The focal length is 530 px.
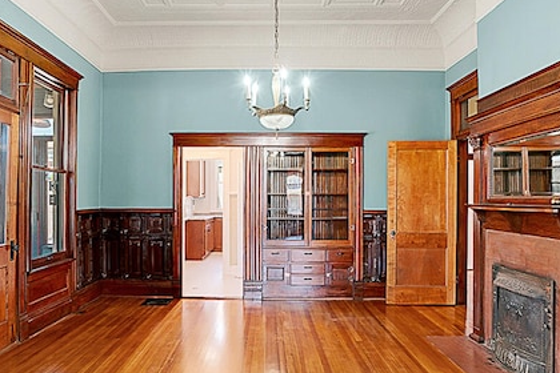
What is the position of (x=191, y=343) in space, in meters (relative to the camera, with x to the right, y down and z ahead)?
(-0.86, 1.52, 5.13)

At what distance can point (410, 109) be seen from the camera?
25.2 feet

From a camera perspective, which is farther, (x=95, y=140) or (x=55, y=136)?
(x=95, y=140)

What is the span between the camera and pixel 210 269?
1048 centimetres

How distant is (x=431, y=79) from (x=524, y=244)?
3.90 meters

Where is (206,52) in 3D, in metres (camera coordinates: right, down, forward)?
(-1.06, -1.92, 7.61)

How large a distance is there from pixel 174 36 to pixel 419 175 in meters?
3.90

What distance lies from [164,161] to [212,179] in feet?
20.0

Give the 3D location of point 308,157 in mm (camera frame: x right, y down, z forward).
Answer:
(404, -407, 7572)

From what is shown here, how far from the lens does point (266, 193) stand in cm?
750

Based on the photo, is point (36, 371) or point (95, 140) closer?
point (36, 371)

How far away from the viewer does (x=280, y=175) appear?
7.59m

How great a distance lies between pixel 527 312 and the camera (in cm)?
425

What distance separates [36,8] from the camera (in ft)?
17.8

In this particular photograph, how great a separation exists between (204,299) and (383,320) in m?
2.52

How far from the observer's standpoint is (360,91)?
768 cm

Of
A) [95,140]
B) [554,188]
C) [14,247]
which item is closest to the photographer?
[554,188]

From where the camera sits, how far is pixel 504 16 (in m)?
4.78

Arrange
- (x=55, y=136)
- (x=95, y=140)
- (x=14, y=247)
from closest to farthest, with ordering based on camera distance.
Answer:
1. (x=14, y=247)
2. (x=55, y=136)
3. (x=95, y=140)

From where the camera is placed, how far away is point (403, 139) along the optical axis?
7.66m

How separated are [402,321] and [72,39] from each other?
5.18 metres

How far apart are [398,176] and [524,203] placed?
9.46 ft

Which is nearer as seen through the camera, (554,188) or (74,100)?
(554,188)
